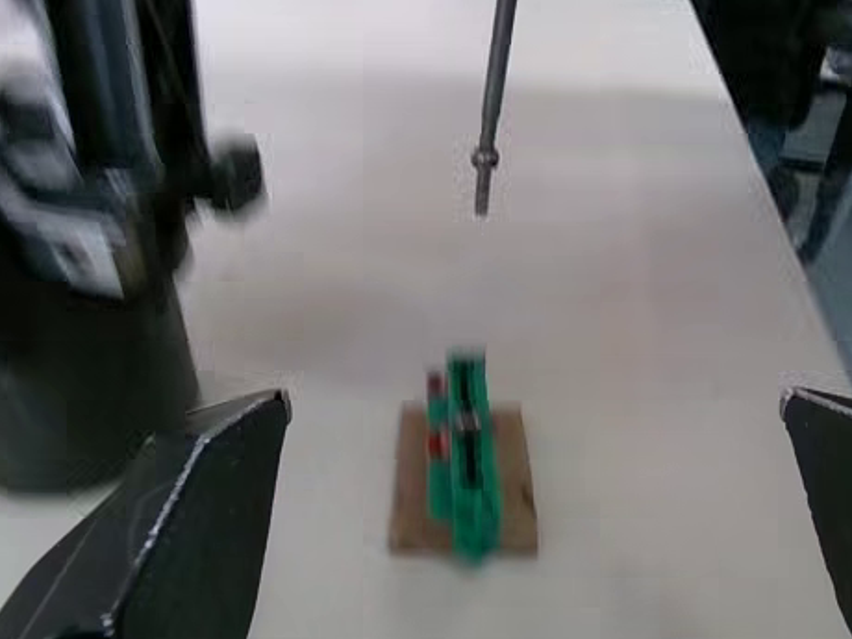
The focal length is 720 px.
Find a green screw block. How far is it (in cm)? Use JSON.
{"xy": [463, 462], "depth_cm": 14.0}
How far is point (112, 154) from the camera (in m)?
0.105
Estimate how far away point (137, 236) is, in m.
0.109
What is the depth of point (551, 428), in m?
0.158
